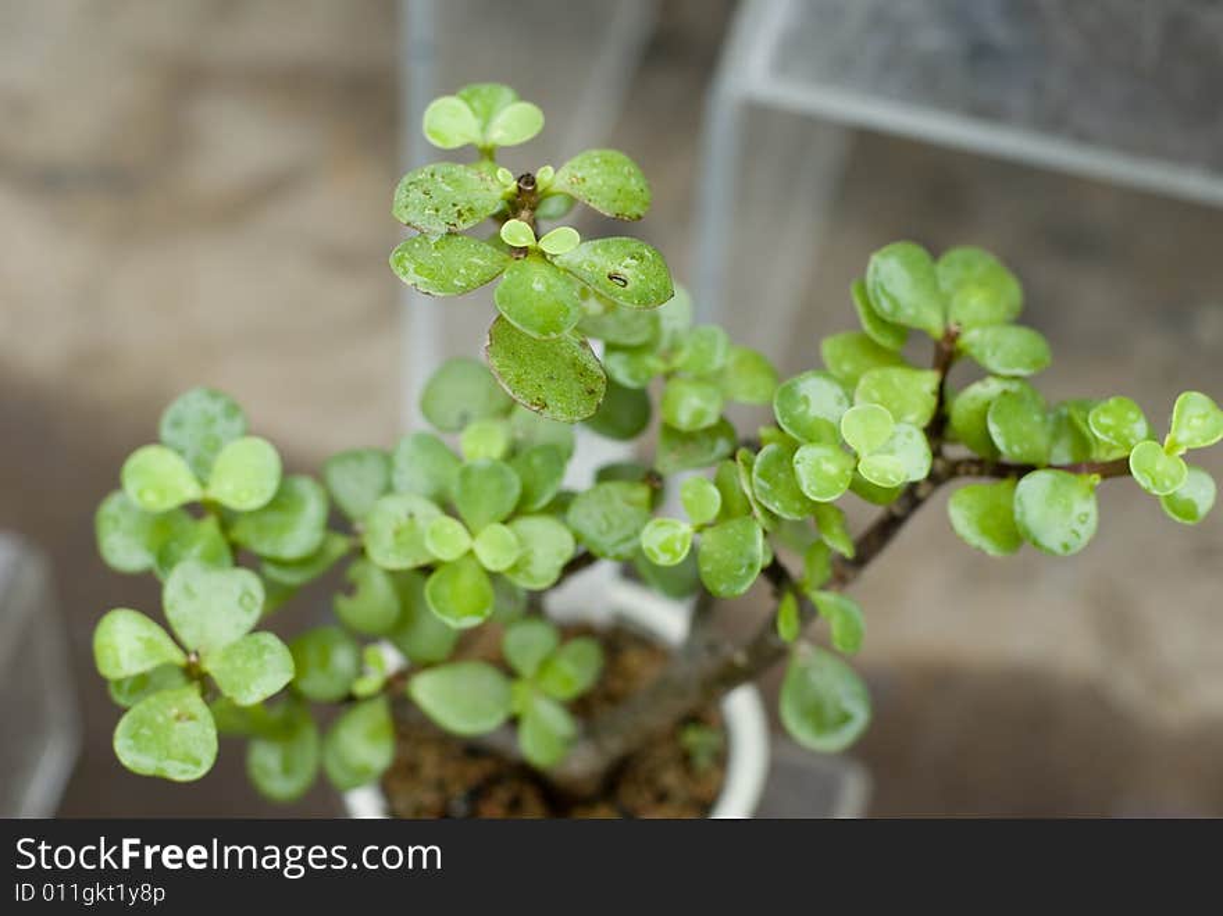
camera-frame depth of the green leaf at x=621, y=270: 29 centimetres
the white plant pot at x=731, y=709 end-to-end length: 8 centimetres
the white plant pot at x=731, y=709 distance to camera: 43 centimetres
